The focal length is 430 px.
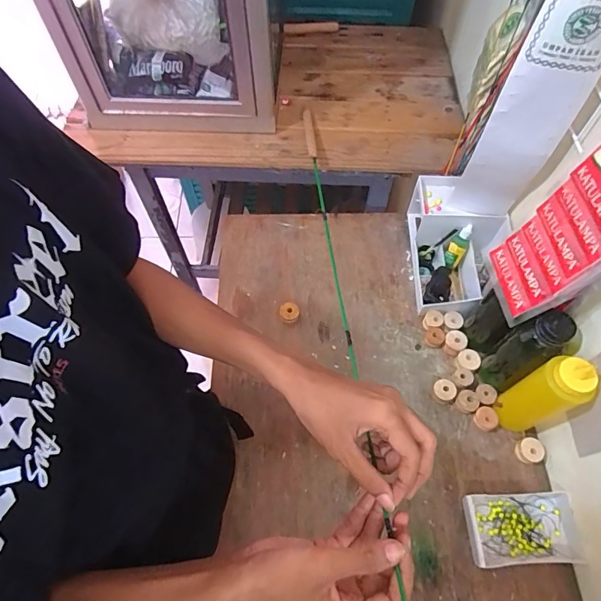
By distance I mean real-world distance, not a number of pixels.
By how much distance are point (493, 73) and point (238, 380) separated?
0.609 m

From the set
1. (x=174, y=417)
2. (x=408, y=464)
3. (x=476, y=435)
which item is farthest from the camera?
(x=476, y=435)

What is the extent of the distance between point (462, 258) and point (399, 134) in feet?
0.898

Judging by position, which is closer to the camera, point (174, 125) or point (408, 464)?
point (408, 464)

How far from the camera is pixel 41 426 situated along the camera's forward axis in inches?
10.26

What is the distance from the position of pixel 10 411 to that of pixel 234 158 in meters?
0.649

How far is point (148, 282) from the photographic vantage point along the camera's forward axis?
0.436m

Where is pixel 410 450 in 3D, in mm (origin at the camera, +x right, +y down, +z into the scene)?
(89, 122, 350)

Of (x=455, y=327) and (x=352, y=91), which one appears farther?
(x=352, y=91)

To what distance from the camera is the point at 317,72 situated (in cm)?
91.0

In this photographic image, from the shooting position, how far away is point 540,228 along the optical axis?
513mm

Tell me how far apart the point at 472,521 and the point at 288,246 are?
0.523 metres

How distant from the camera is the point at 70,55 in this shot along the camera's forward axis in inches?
28.31

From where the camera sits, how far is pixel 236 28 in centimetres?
66.7

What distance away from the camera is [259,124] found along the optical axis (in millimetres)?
808

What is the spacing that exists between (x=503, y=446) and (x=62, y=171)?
2.148 ft

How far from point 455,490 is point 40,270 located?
0.583 m

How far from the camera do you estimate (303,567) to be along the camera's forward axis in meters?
0.321

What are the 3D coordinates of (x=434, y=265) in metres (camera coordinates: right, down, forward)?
(0.240, -0.063, 0.773)

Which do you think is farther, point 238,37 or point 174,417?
point 238,37

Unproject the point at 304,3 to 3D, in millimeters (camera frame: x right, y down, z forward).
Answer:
(9, -666, 964)

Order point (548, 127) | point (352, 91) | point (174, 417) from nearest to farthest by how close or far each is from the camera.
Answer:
point (174, 417) → point (548, 127) → point (352, 91)

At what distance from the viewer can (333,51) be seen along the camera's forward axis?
3.145 feet
